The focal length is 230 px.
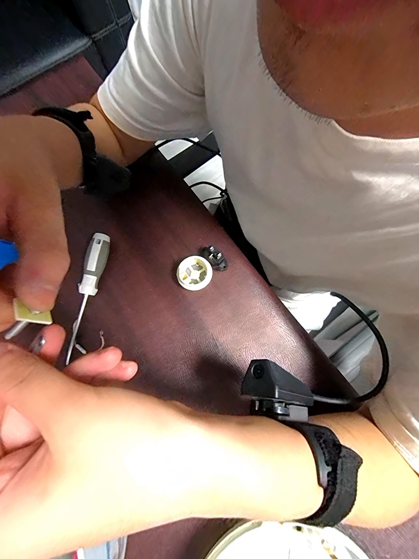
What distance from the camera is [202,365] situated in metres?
0.30

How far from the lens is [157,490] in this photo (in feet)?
0.30

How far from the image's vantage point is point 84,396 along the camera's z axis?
98mm

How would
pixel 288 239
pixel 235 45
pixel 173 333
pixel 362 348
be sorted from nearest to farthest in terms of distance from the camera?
pixel 235 45 → pixel 288 239 → pixel 173 333 → pixel 362 348

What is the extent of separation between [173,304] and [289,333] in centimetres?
16.3

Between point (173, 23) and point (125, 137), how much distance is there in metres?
0.13

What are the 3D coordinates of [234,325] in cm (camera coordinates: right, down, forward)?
(3.4, 6.3, 31.1)

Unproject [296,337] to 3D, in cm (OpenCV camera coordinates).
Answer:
(11.7, 7.8, 30.5)

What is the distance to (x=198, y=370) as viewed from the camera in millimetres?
298

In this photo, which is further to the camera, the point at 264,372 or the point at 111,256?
the point at 111,256

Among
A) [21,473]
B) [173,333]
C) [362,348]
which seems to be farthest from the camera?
[362,348]

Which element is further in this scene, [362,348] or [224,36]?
[362,348]

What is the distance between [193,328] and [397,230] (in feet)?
0.79

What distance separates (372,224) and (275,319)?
16.6 cm

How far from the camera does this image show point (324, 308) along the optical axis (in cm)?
50.9

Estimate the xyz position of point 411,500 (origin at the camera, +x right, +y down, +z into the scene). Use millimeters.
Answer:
(160, 175, 180)

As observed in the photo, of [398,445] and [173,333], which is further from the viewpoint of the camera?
[173,333]

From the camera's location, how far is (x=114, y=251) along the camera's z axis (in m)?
0.33

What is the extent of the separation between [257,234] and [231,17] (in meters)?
0.21

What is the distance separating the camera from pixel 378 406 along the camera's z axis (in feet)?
0.70

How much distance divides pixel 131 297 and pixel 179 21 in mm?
290

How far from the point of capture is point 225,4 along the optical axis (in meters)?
0.17

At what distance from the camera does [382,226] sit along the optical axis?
0.18 metres
